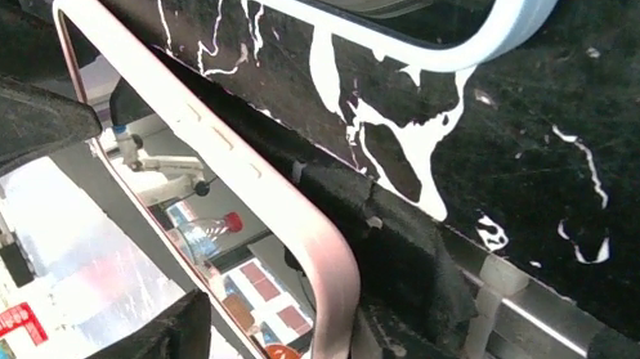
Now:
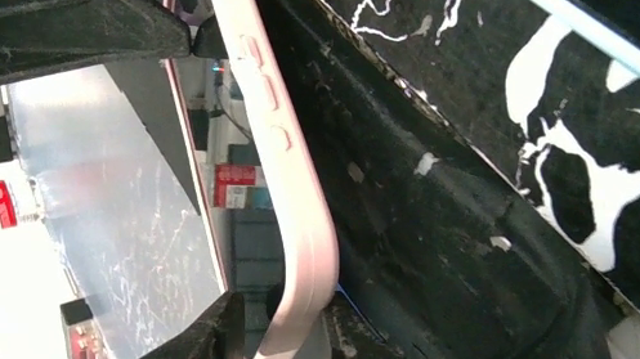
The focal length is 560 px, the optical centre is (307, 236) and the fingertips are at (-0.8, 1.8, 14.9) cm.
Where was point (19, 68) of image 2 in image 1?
out of view
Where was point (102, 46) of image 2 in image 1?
[20, 148]
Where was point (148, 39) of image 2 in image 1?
[59, 129]
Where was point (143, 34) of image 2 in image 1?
[53, 125]
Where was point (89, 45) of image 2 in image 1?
[8, 151]
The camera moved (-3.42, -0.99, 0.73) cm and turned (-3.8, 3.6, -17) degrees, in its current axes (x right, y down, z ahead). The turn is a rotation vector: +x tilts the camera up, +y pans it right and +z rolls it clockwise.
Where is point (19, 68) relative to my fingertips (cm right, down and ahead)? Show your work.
Match in image 1: out of view, so can't triangulate
Depth by eye ≈ 18.0 cm
Right of the camera = (x - centre x) * depth / focal length = (19 - 307) * 18.0 / 560 = -9.3 cm
Down from the camera = (y - centre y) * depth / focal length = (68 - 236) * 18.0 / 560 = -5.4 cm
Offset = (right, down, depth) - fingertips = (-9.3, -5.4, 18.0) - (-0.8, 1.8, 14.9) = (-8.5, -7.2, 3.1) cm
Is that point where the fingertips would close? no
